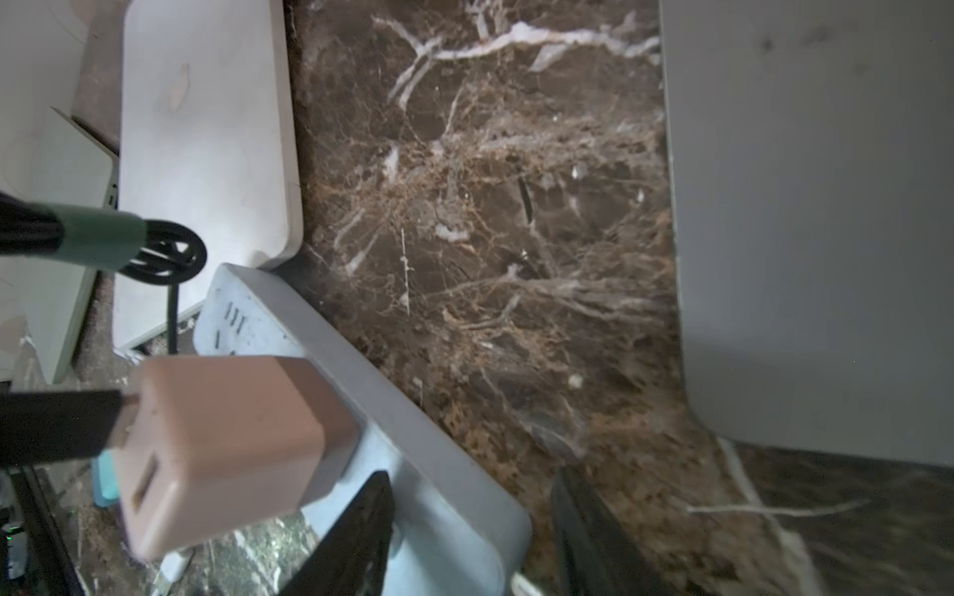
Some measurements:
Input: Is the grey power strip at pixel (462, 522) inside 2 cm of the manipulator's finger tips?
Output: Yes.
